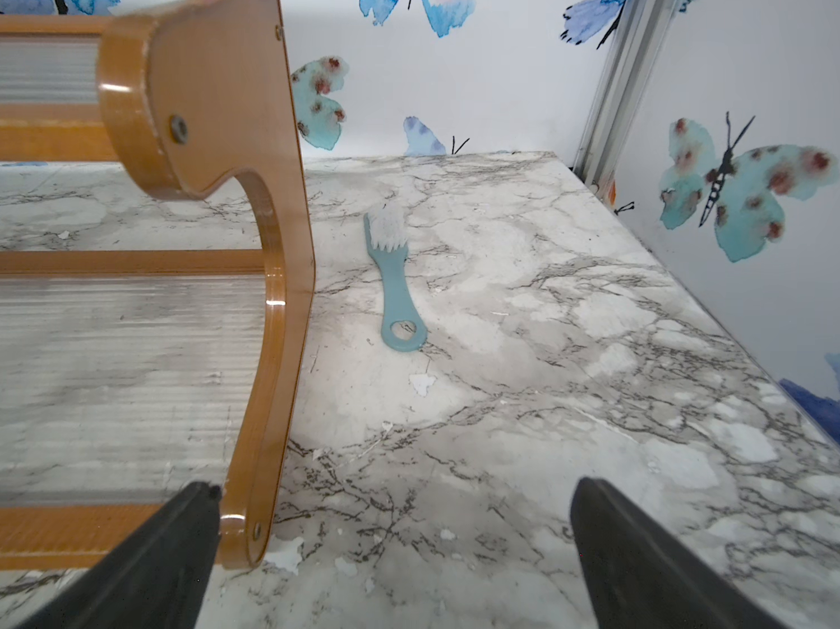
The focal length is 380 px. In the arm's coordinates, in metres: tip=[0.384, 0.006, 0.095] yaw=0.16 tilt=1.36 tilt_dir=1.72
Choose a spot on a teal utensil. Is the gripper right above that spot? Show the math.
Teal utensil: pixel (386, 231)
Going straight down, the gripper lands at: (383, 611)
Error right in the image ~ -0.001 m
Error up in the image ~ 0.239 m
Image right, in the arm's axes = (cos(yaw), sin(yaw)) = (cos(0.16), sin(0.16)) = (0.987, 0.159)
Image up, in the arm's axes = (-sin(yaw), cos(yaw)) = (-0.159, 0.987)
Move = error right * image right + error up * image up = -0.001 * (0.987, 0.159) + 0.239 * (-0.159, 0.987) = (-0.039, 0.236) m
Goal = tip + move = (0.384, 0.006) + (-0.039, 0.236) = (0.345, 0.242) m
Distance to move = sqrt((-0.039)**2 + 0.236**2) = 0.239 m
Lined up (within 0.02 m)? 0.239 >= 0.02, so no
